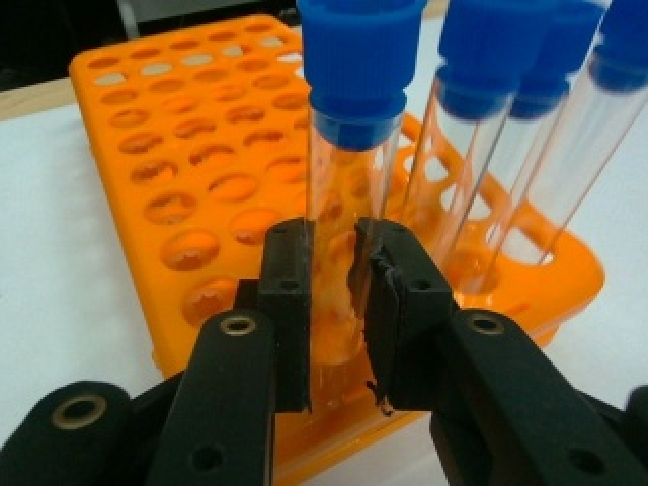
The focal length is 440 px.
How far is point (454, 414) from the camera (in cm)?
7.1
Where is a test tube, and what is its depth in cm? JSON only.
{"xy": [646, 25], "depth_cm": 8.2}
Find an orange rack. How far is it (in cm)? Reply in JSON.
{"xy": [193, 94], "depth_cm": 20.6}
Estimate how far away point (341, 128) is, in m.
0.060
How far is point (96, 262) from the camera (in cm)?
19.8
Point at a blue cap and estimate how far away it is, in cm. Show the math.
Pixel: (361, 33)
Edge pixels: (304, 74), (412, 74)
Span in pixels = 412 - 304 = 108 px
Real span ≈ 1.4 cm
Depth = focal length × real span / span in pixels = 440 × 1.4 / 108 = 5.7 cm
